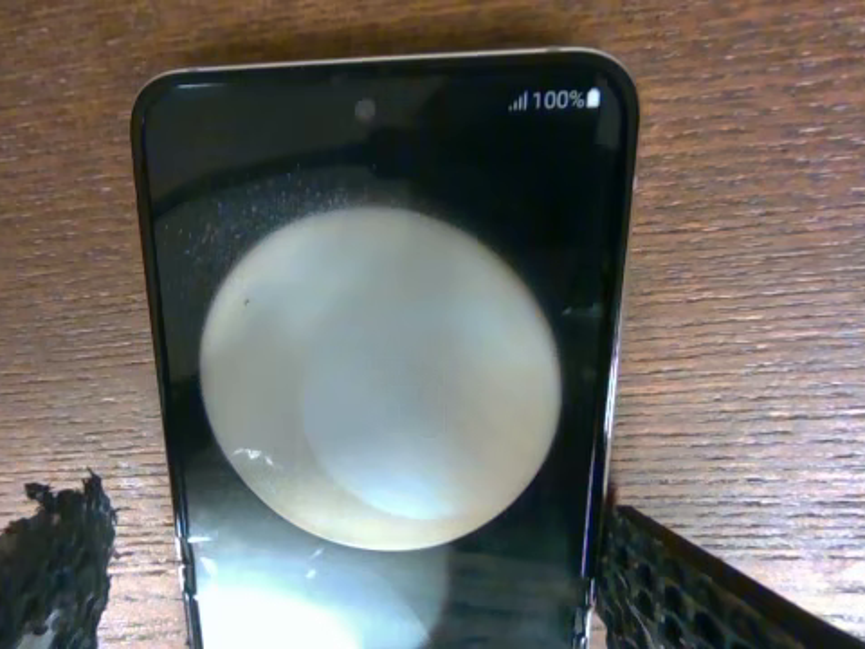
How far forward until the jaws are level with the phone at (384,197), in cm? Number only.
1.3
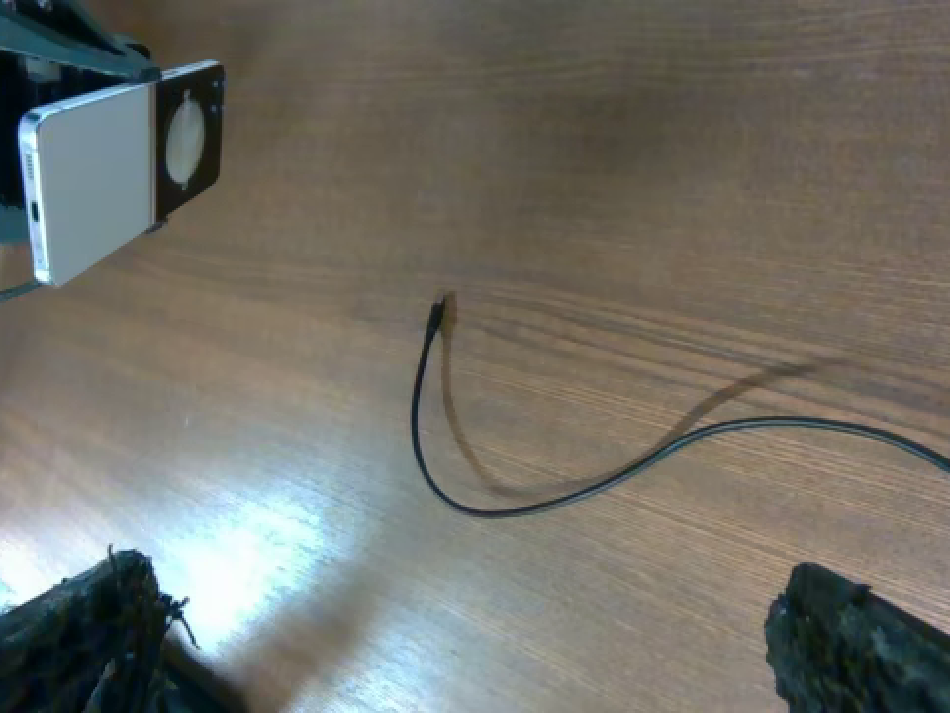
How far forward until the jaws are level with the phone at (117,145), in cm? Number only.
22.0
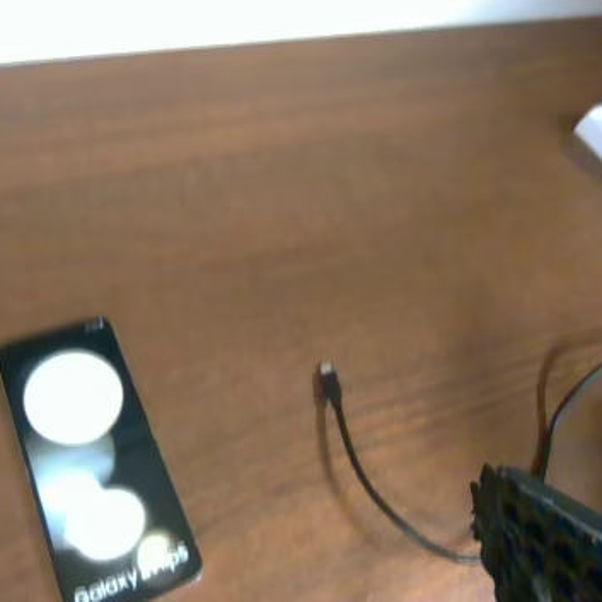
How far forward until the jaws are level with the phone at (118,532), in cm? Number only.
13.7
